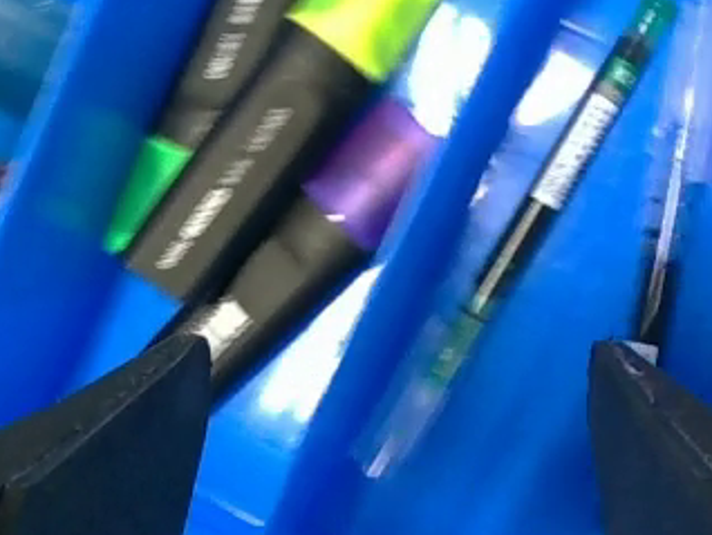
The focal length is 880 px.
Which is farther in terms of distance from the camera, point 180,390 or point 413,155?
point 413,155

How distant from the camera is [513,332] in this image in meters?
0.228

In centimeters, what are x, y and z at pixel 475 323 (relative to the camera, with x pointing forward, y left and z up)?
(22.7, -3.1, -1.4)

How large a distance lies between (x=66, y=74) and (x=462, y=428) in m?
0.129

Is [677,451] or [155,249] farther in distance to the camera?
[155,249]

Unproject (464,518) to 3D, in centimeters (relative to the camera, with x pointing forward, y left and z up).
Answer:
(23.2, -2.9, -6.6)

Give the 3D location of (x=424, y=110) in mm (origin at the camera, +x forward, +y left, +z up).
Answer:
(228, -18, 41)

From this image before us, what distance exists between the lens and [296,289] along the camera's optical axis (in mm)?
226

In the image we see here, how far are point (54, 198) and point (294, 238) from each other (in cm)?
5.7

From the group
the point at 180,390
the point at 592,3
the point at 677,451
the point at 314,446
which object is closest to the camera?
the point at 677,451

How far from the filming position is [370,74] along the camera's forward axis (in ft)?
0.711

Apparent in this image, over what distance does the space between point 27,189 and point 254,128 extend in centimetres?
5.3

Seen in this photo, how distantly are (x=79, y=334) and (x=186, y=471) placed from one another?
0.408 ft

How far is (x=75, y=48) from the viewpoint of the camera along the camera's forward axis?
7.66 inches

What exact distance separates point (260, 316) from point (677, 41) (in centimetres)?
12.6

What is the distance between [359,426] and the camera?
0.759 ft

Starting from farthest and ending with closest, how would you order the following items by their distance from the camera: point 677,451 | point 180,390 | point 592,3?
1. point 592,3
2. point 180,390
3. point 677,451

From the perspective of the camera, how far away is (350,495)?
0.238m

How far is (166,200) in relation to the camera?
220 millimetres

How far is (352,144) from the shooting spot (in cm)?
22.3

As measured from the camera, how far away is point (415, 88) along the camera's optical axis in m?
0.228

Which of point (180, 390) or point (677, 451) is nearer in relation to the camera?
point (677, 451)

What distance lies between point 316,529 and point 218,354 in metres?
0.055
